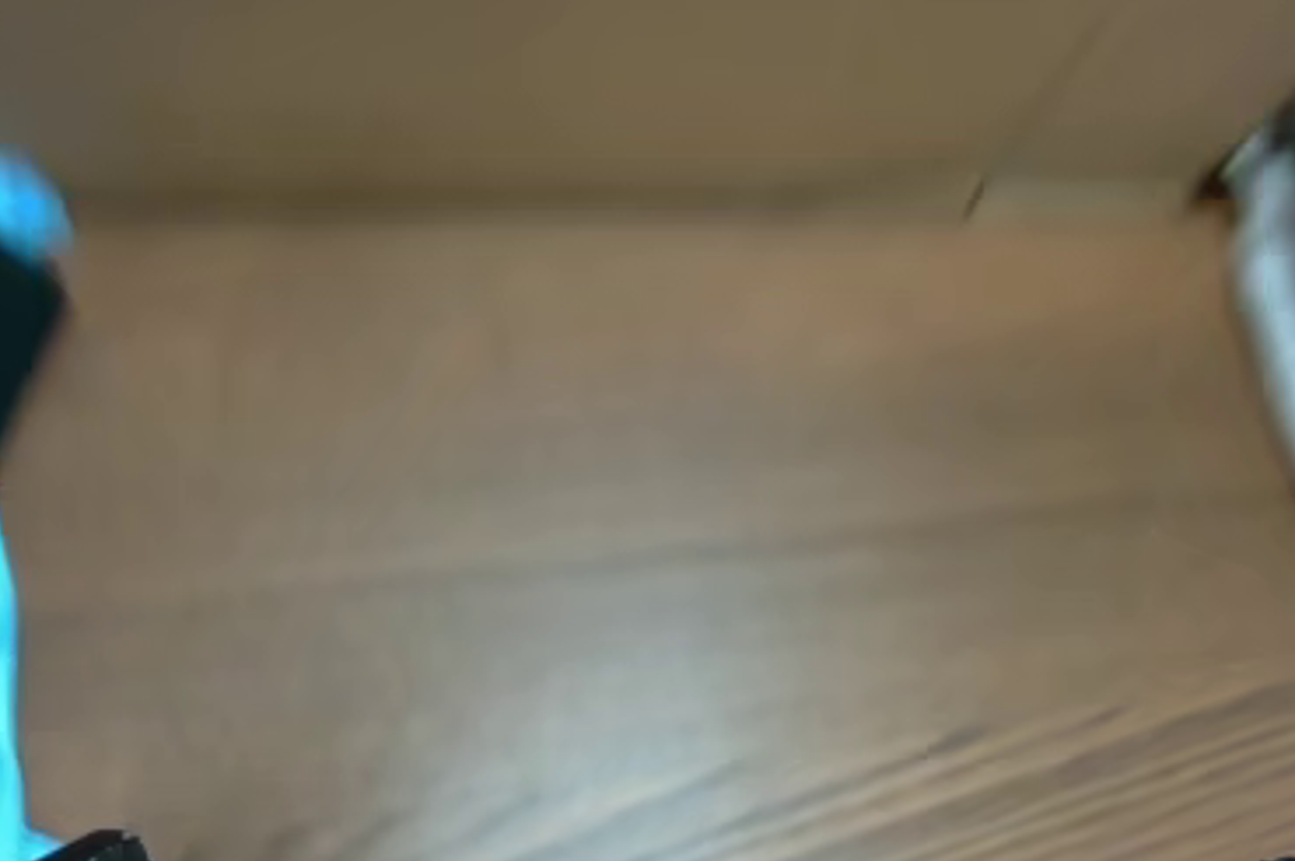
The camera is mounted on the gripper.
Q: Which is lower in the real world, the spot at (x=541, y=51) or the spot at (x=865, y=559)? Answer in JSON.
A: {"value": "spot at (x=865, y=559)"}
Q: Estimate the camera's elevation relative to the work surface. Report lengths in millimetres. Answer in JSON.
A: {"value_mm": 435}
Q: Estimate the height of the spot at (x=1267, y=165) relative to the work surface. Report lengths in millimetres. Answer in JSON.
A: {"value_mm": 27}
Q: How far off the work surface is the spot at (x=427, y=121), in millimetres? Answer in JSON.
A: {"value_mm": 53}
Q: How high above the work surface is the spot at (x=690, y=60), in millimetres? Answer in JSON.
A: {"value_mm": 88}
